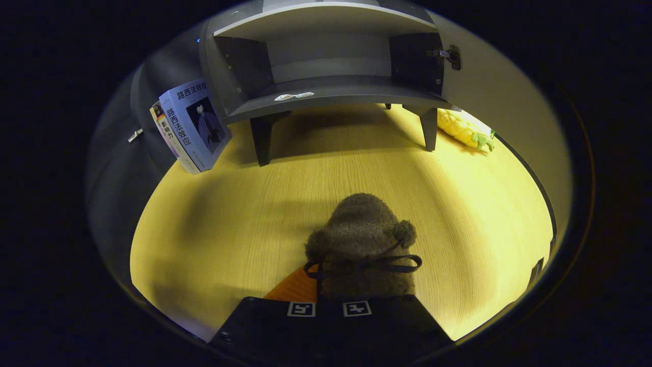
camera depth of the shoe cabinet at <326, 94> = 19.2 cm
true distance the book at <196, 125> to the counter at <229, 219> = 26.7 cm
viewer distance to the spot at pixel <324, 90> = 21.1 cm
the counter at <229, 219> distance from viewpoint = 21.6 cm
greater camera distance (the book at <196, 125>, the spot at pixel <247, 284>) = the book at <196, 125>
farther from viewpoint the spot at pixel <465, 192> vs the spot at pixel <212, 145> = the spot at pixel <212, 145>
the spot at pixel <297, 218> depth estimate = 21.0 cm
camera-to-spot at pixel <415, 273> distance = 14.5 cm
